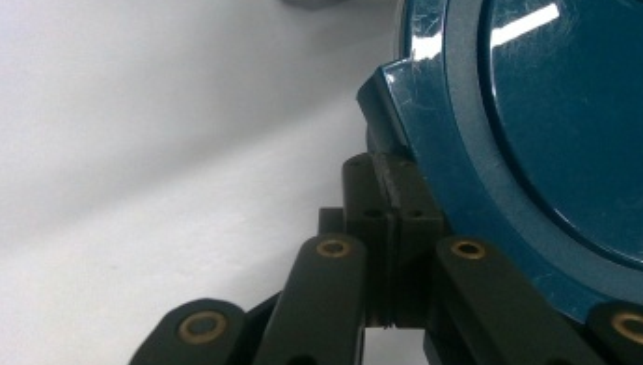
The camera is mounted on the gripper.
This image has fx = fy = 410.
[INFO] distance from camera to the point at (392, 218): 82 mm
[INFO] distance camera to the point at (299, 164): 157 mm
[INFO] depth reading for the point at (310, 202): 155 mm
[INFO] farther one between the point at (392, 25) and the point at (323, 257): the point at (392, 25)
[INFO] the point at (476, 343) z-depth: 58 mm
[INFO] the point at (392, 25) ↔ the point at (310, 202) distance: 81 mm
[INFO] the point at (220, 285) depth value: 149 mm
